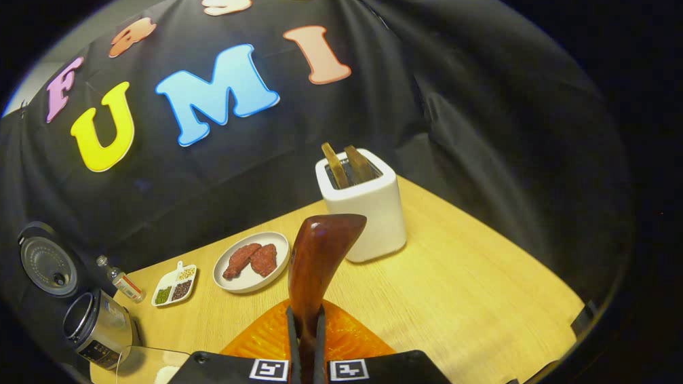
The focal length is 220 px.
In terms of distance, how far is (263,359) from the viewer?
57 millimetres

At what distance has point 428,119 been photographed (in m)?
0.845

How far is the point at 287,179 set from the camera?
73.2cm

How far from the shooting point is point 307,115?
27.40 inches

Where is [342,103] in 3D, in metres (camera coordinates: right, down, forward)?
(0.016, -0.364, 0.734)

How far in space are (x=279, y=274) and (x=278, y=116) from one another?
0.545 metres

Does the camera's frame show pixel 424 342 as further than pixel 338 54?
No

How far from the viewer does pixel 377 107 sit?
0.786 m

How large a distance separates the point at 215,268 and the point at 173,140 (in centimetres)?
48.6

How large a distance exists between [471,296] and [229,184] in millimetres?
725

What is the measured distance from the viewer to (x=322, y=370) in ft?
0.188

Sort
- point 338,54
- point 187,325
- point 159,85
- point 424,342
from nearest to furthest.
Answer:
point 424,342 → point 187,325 → point 159,85 → point 338,54

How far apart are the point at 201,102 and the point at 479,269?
2.807 ft

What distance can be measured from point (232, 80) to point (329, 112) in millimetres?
358

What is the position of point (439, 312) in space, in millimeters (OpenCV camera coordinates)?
(147, 183, 238)

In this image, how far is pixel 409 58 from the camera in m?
0.731

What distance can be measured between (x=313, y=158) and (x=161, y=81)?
65.5 cm

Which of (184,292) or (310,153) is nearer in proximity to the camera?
(184,292)

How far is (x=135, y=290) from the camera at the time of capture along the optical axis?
0.356 meters

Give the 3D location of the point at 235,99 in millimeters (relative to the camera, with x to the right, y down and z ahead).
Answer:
(-324, -350, 585)

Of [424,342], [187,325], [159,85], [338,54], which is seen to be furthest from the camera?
[338,54]

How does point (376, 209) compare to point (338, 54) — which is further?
point (338, 54)

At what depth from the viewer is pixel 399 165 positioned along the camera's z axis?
898mm
